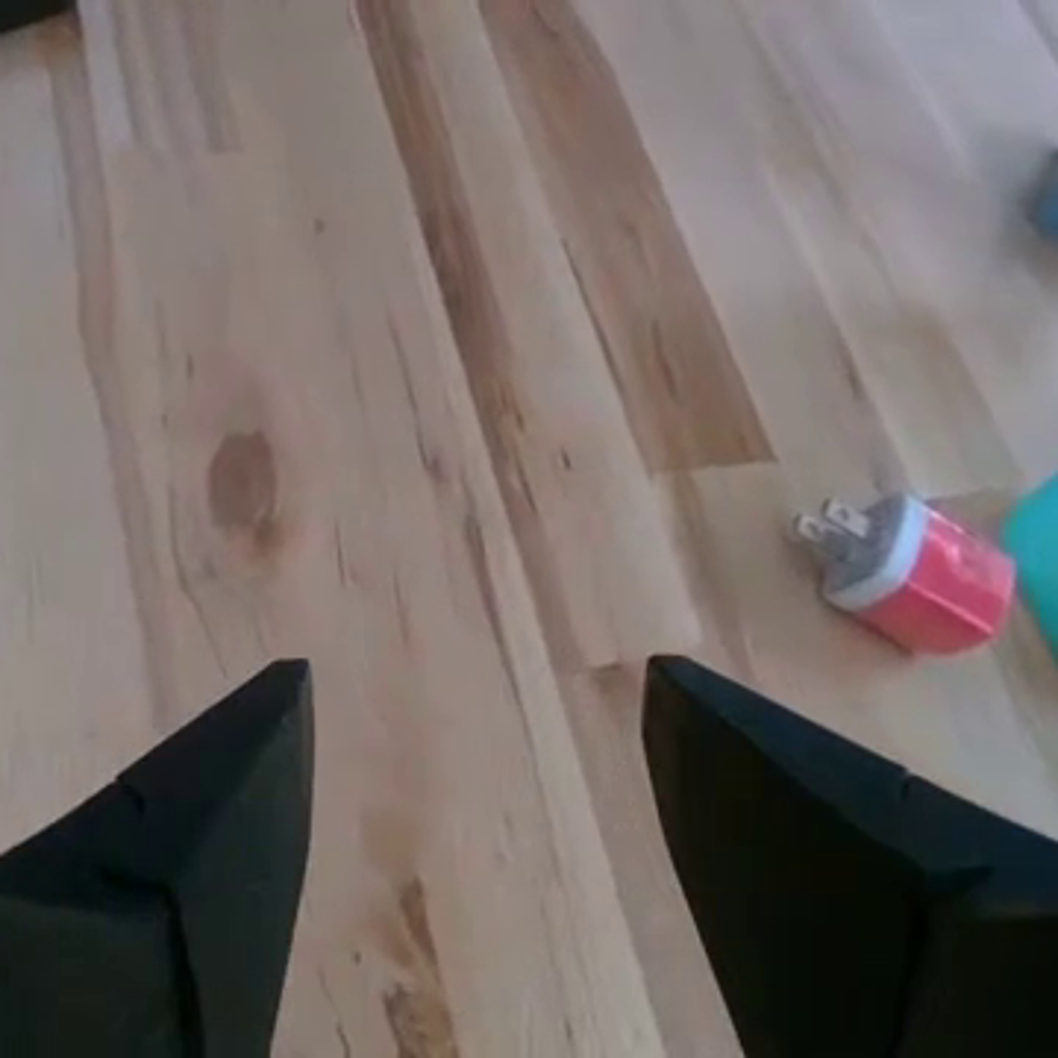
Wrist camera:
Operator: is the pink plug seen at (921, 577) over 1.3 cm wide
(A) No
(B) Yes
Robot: B
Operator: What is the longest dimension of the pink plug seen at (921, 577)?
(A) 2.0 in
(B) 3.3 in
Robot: A
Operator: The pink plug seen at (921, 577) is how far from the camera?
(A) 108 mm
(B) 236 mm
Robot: B
